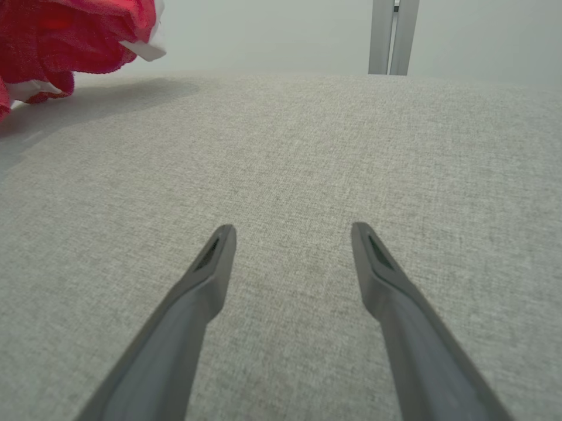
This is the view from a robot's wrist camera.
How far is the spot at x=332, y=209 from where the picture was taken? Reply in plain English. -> Relative to the camera, the spot at x=332, y=209 sits at a depth of 145 millimeters.
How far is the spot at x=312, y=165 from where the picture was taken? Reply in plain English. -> Relative to the camera, the spot at x=312, y=165 sits at a depth of 173 millimeters.
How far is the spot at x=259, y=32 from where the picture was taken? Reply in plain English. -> Relative to the camera, the spot at x=259, y=32 sits at a depth of 621 millimeters.
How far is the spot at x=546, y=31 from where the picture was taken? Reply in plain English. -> Relative to the camera, the spot at x=546, y=31 sits at a depth of 427 millimeters.
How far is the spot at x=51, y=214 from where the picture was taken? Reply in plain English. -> Relative to the camera, the spot at x=51, y=214 sits at a depth of 173 millimeters.
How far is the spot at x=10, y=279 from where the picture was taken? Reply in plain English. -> Relative to the camera, the spot at x=10, y=279 sits at a depth of 143 millimeters.
